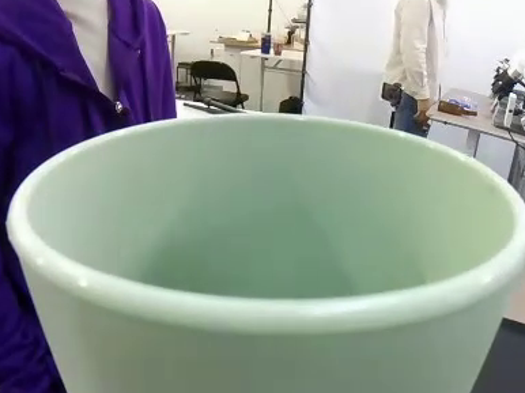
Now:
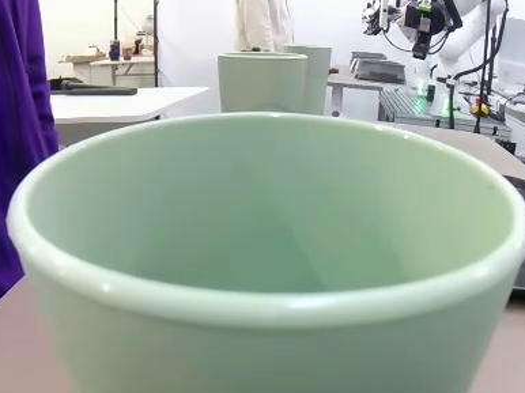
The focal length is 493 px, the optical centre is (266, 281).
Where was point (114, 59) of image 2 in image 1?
[265, 51]
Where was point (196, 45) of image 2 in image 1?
[346, 53]
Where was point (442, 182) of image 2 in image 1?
on the gripper
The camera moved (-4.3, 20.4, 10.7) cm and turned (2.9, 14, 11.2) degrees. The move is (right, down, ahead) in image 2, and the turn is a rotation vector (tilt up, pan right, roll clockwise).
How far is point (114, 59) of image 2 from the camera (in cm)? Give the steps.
Match in image 1: (265, 51)
Lens distortion: too large to triangulate
Estimated depth ≈ 349.1 cm
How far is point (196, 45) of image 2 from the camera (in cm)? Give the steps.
Match in image 1: (346, 53)
Lens distortion: too large to triangulate
Estimated depth ≈ 303.8 cm
